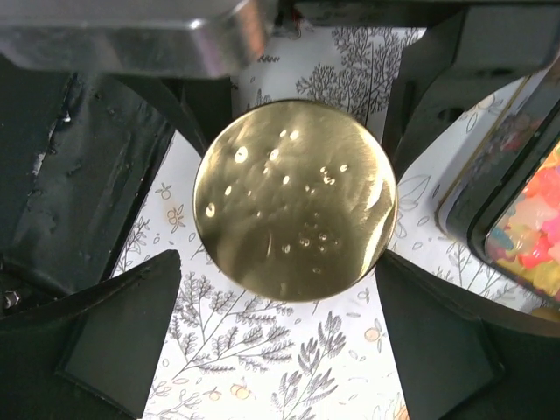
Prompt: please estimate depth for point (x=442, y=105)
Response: approximately 0.111 m

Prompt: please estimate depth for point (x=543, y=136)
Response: approximately 0.144 m

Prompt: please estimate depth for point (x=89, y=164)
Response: approximately 0.214 m

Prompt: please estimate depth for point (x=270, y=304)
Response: approximately 0.223 m

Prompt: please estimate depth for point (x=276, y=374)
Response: approximately 0.234 m

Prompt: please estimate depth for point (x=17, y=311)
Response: approximately 0.237 m

